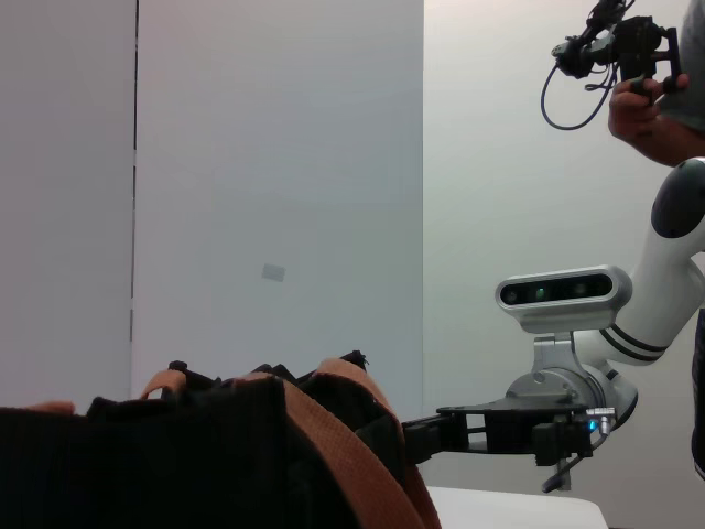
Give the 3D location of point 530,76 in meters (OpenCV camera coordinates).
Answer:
(0.567, -0.586, 2.071)

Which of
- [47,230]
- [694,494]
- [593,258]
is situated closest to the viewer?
[47,230]

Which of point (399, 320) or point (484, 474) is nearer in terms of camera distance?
point (399, 320)

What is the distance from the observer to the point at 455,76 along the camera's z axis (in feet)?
6.95

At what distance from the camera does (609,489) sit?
1.70 metres

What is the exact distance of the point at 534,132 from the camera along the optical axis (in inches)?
81.57

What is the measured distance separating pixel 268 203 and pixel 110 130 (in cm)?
21.8

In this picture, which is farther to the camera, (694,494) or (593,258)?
(593,258)

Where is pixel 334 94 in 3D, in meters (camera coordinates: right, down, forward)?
(-0.014, -0.218, 0.844)

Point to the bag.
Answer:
(221,456)

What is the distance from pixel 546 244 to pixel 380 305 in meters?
1.36

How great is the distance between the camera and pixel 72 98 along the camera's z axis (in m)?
0.81

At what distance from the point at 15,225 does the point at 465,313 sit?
1.54 meters

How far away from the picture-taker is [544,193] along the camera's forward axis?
6.765 feet

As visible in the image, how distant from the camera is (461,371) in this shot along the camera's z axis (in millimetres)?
2058

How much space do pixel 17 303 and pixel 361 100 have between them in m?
0.47

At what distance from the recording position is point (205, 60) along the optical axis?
86.1cm

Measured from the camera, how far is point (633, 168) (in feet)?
6.60
